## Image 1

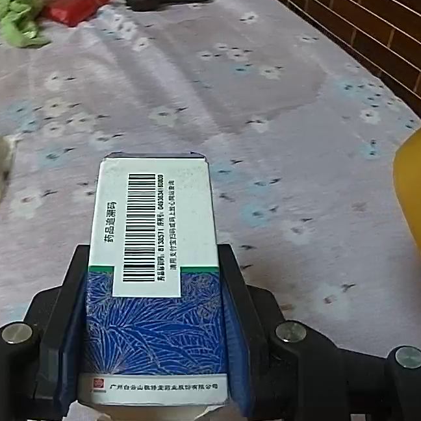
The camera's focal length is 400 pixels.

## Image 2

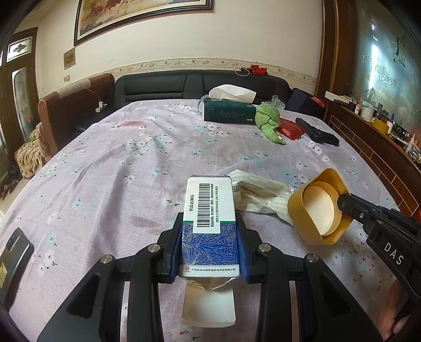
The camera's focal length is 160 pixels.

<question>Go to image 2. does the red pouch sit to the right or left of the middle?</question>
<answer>right</answer>
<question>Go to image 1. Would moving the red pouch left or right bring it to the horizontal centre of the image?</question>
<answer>right</answer>
